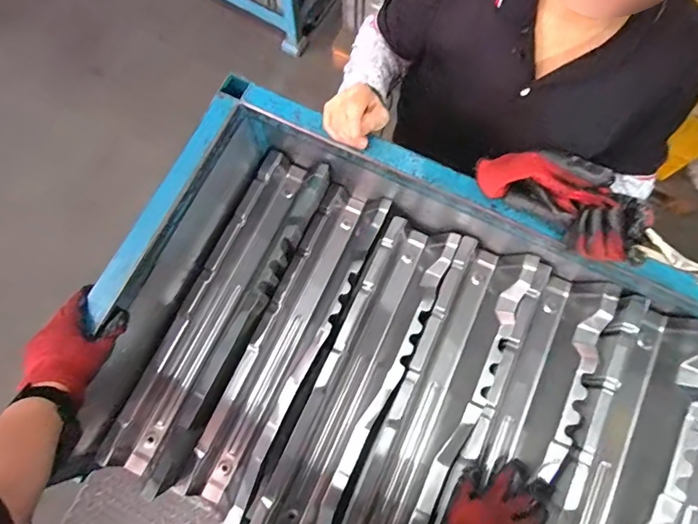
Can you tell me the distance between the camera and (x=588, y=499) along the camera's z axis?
0.67 metres

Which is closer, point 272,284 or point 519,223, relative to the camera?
point 519,223

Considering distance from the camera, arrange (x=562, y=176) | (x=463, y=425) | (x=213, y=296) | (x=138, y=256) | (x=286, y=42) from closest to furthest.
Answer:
1. (x=562, y=176)
2. (x=138, y=256)
3. (x=463, y=425)
4. (x=213, y=296)
5. (x=286, y=42)

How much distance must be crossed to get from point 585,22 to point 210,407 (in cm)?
79.2

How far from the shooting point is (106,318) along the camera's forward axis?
1.970ft

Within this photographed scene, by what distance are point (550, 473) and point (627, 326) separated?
0.26m

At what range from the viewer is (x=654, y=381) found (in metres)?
0.74

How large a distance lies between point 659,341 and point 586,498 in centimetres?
27.7

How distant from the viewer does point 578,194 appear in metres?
0.56

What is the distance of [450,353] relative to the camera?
2.592ft

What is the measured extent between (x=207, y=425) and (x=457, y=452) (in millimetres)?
422

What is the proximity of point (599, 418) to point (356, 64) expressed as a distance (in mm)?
675

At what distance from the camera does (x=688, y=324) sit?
735mm

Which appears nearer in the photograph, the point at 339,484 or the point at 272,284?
the point at 339,484

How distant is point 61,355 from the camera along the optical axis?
55.7cm

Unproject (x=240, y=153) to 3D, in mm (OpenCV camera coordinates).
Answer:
(-186, -186, 774)

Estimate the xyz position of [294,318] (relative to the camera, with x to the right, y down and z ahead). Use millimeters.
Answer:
(-103, 105, 847)

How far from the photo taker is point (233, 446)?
805 mm

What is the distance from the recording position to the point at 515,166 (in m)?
0.59

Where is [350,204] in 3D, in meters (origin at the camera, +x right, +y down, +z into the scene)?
(0.004, -0.114, 0.894)

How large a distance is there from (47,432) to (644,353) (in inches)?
32.23

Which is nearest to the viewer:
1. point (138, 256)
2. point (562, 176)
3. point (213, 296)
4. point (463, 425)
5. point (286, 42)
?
point (562, 176)

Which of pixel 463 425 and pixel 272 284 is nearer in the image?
pixel 463 425
